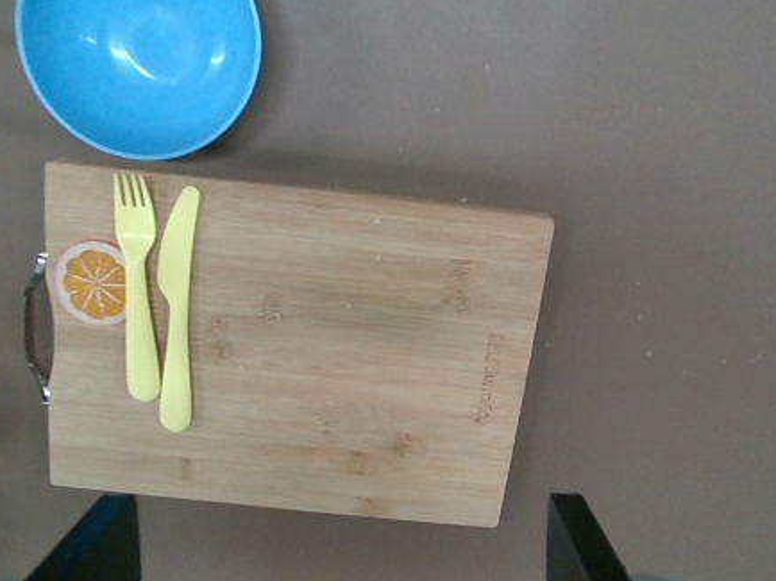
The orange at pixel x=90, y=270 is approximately 45mm in width.
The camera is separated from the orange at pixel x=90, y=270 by 450mm.
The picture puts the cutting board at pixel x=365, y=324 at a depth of 467mm.
